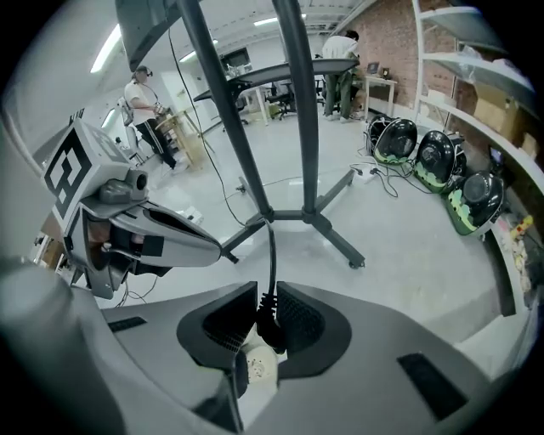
Could you work out the distance between the surface at (213, 211) and the spot seen at (307, 127)? Answer: 806 mm
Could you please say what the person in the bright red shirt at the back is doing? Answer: The person at the back is wearing a white shirt, not a red one, and is standing by a table.
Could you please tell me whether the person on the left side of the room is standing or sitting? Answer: The person on the left is standing.
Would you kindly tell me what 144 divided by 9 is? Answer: 144 divided by 9 is 16.
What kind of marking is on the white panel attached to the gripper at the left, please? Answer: A black-and-white square fiducial pattern
